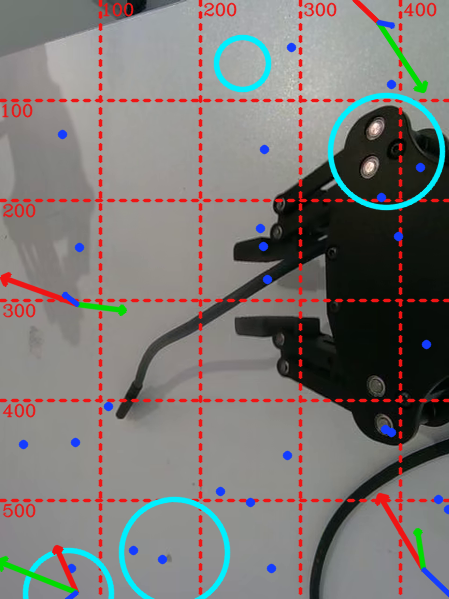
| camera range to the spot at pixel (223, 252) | 0.224 meters |
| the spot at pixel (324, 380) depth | 0.133 meters |
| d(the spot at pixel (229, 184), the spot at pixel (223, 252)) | 0.041 meters |
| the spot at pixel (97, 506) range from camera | 0.300 meters |
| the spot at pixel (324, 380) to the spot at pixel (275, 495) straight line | 0.124 meters |
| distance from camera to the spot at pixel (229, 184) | 0.219 meters |
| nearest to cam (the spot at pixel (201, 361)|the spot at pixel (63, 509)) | The spot at pixel (201, 361) |
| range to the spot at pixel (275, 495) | 0.220 meters |
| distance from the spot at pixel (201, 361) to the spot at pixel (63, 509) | 0.211 meters |
